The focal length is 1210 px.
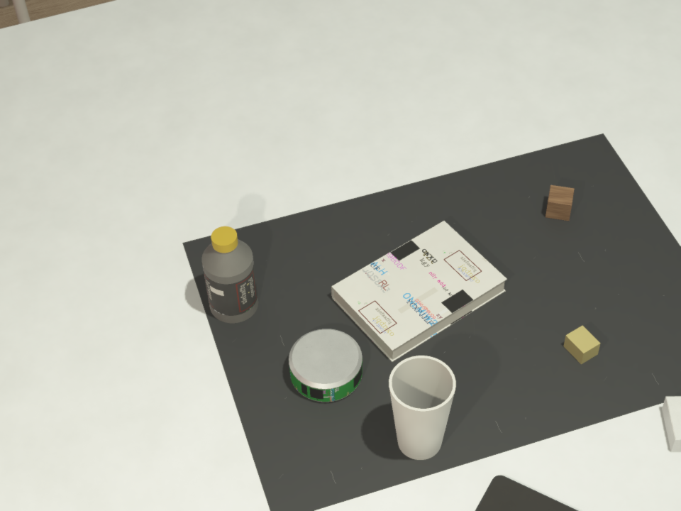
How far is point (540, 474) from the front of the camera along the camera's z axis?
1.330 meters

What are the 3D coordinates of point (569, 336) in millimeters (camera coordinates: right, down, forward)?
(270, 95, 1423)

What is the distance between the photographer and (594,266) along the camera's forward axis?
1.519 meters

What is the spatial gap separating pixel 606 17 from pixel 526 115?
0.840ft

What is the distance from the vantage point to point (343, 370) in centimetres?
138.3

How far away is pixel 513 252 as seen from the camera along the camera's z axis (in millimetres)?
1537

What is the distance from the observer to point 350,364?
4.555 feet

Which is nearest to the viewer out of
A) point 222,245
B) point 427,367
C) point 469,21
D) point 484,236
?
point 427,367

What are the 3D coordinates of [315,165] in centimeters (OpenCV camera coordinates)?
(-3.4, -12.2, 164.7)

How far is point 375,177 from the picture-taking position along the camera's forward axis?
163.0cm

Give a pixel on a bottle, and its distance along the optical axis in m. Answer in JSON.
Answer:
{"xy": [230, 277], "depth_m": 1.409}

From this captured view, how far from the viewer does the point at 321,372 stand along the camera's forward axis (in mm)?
1382

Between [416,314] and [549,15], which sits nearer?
[416,314]

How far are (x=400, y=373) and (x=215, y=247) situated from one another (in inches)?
10.54

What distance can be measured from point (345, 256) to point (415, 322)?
0.151 metres

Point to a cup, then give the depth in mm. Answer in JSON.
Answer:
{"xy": [421, 392], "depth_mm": 1334}

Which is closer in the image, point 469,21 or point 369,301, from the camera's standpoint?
point 369,301

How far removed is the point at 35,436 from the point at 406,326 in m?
0.446

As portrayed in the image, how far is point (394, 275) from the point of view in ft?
4.880
